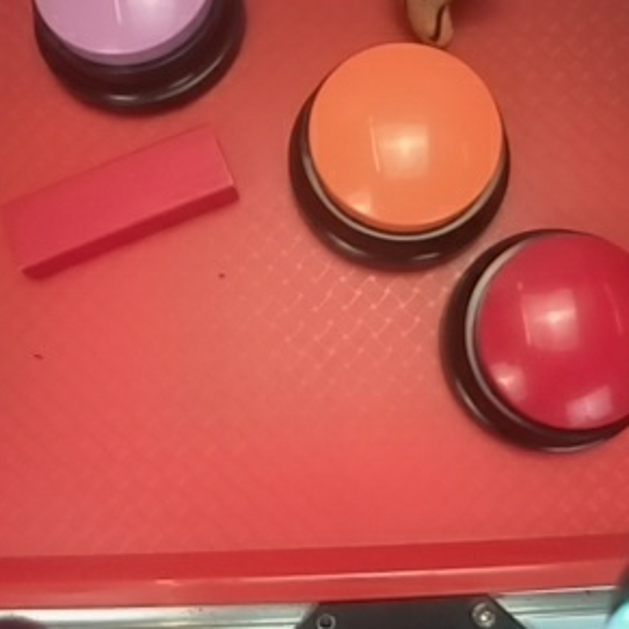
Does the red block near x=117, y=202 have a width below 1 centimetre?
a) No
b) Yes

a) No

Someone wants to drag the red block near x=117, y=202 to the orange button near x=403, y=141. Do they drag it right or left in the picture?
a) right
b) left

a) right

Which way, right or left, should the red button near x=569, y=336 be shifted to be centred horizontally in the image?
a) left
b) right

a) left

